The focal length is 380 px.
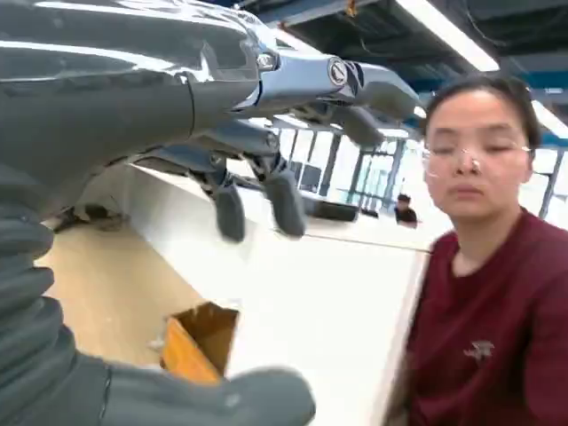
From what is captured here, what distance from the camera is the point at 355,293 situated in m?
0.333

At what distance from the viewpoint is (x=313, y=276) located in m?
0.310

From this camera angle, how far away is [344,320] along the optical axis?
13.14 inches

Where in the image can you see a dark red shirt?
(536, 337)

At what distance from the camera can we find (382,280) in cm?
34.4

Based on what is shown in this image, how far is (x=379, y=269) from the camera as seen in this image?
0.340 m

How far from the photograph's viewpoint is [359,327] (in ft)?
1.124

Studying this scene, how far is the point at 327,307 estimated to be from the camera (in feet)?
1.057
